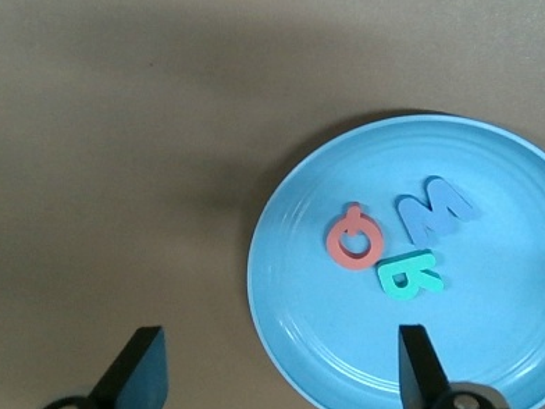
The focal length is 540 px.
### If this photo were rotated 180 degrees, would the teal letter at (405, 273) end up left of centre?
Yes.

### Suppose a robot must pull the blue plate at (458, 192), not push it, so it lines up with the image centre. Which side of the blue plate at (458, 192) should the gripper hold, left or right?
Left.

